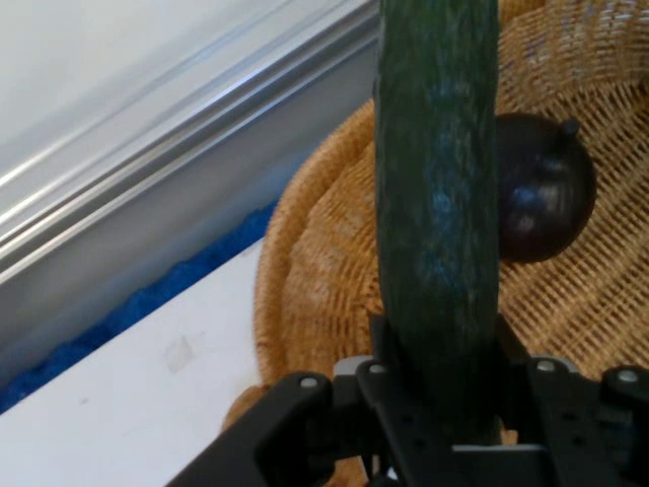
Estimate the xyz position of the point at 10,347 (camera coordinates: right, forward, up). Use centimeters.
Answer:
(-29.7, 58.6, -9.9)

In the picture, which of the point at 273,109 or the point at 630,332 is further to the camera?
the point at 273,109

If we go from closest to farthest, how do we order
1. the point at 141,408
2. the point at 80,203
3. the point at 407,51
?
the point at 407,51 < the point at 141,408 < the point at 80,203

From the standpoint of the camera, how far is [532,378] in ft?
0.413

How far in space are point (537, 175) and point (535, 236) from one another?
1.26 inches

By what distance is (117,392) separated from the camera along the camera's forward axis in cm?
41.1

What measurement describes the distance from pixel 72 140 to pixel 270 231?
0.804ft

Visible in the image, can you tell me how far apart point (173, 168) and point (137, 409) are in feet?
0.663

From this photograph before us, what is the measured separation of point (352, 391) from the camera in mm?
137

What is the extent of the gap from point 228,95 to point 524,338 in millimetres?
290

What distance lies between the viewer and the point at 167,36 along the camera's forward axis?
1.670 feet

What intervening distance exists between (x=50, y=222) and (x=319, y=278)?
244 millimetres

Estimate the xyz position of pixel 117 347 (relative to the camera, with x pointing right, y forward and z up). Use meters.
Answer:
(-0.142, 0.422, -0.072)

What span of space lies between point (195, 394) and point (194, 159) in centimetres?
20.8

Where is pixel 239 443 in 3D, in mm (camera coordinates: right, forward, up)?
(-15, 111, -36)

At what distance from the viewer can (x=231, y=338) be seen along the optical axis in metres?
0.410

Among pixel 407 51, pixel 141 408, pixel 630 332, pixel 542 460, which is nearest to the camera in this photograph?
pixel 542 460

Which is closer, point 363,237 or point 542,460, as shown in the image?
point 542,460

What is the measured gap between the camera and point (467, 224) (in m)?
0.145

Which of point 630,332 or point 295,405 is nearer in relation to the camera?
point 295,405

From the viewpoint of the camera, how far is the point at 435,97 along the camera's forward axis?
0.450 ft

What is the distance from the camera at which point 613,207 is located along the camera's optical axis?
14.53 inches

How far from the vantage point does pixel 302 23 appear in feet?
1.624
